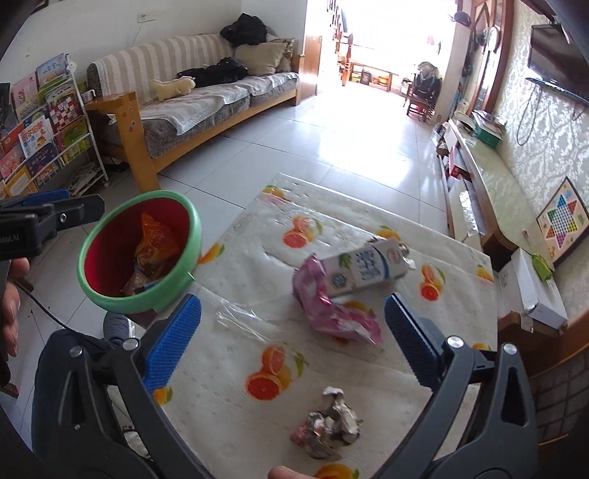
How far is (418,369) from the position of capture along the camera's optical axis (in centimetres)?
6.8

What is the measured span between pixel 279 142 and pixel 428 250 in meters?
1.402

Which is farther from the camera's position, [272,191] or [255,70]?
[255,70]

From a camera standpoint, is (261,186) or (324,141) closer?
(261,186)

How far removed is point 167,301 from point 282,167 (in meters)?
1.160

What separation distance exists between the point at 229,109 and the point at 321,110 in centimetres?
123.1

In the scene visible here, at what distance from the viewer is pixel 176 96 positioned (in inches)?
46.78

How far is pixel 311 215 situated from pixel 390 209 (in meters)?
0.890

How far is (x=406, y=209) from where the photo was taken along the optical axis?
3.804 feet

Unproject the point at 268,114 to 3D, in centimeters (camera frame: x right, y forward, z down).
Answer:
(-22.8, 193.2, -109.3)

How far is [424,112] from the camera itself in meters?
2.488

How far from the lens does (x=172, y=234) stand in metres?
0.426

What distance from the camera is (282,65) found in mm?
1768

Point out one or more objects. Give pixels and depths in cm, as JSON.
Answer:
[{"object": "cream plush toy", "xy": [172, 88], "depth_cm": 112.6}, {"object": "wooden-framed sofa", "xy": [206, 99], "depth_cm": 109.5}, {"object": "beige pillow", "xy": [259, 59], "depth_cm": 160.4}]

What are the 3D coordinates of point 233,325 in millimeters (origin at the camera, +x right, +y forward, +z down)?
(-78, 269, 123)

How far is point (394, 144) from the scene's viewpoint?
69.34 inches

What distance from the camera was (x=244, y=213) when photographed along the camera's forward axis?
1.336 feet

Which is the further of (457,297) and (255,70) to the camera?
(255,70)
